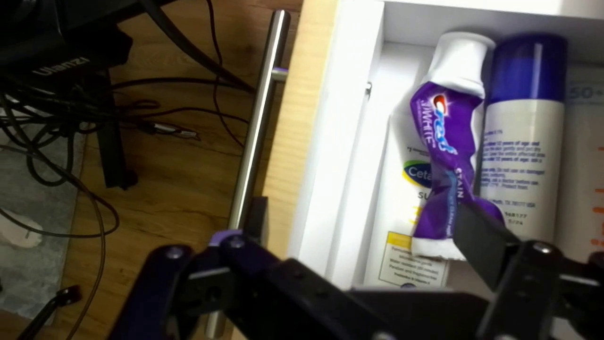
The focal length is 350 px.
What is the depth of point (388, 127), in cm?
20.2
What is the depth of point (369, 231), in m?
0.206
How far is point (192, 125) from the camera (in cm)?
107.5
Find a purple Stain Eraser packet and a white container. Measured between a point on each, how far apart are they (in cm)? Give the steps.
Purple Stain Eraser packet: pixel (447, 99), depth: about 18.5 cm
White container: pixel (525, 111), depth: about 17.2 cm
Gap across the image: about 3.4 cm
Depth gap = 18.5 - 17.2 = 1.3 cm
Distance = sqrt(gap across the image^2 + depth gap^2) = sqrt(3.4^2 + 1.3^2) = 3.6 cm
